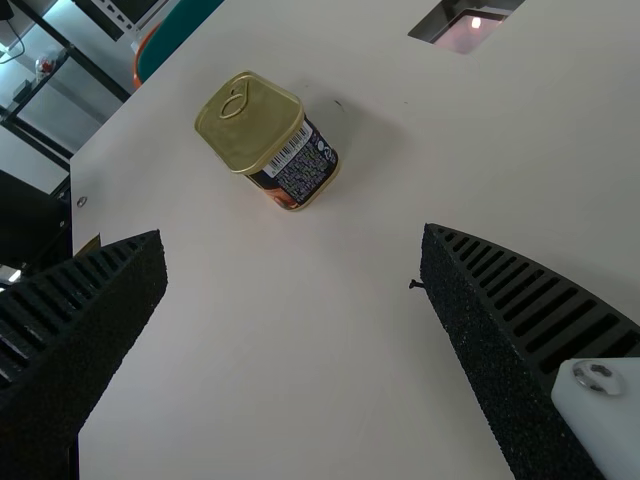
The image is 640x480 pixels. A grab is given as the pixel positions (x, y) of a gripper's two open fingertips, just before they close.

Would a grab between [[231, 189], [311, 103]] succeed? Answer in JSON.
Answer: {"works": true}

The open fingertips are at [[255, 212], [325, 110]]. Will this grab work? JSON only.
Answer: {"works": true}

